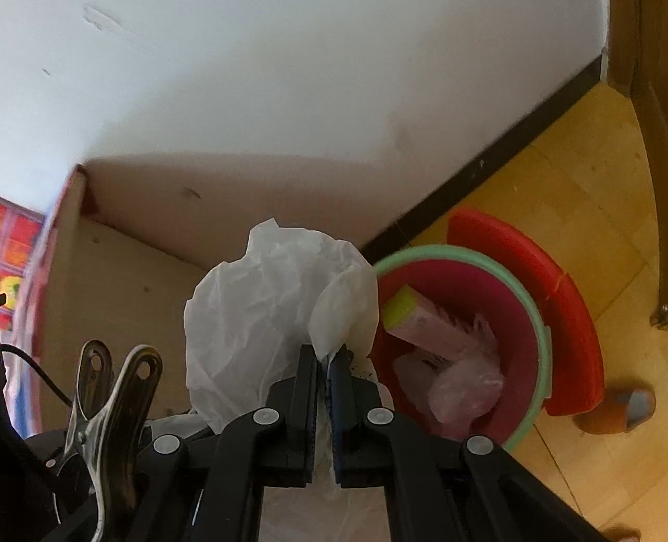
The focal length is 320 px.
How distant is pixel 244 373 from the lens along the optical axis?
11.7cm

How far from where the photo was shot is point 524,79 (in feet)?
1.836

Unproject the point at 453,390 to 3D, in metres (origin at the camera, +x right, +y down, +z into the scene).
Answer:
(0.170, 0.169, 0.409)

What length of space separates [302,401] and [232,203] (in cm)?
48.8

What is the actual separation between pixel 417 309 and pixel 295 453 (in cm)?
30.3

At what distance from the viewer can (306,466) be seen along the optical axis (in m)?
0.068

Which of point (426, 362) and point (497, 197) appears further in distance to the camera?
point (497, 197)

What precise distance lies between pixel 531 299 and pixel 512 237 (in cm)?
6.6

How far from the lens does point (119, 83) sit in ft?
0.910

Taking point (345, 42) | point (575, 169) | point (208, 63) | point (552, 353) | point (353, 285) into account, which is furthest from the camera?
point (575, 169)

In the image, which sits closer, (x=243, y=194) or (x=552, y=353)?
(x=552, y=353)

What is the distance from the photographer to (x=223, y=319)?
0.404 feet

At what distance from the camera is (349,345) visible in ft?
0.392

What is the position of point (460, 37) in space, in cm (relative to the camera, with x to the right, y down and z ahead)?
(22.8, -41.6, 42.7)

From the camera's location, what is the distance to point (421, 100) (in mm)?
515

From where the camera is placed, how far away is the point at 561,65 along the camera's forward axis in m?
0.559

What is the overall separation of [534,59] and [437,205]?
1.534 ft

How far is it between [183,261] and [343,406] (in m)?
0.522

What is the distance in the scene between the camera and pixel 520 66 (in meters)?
0.525

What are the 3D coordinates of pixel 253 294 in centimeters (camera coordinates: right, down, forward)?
(-3.2, 0.9, 12.5)

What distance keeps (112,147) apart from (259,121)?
0.716ft

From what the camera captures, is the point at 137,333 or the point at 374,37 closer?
the point at 137,333

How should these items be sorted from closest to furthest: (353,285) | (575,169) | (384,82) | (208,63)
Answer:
(353,285), (208,63), (384,82), (575,169)
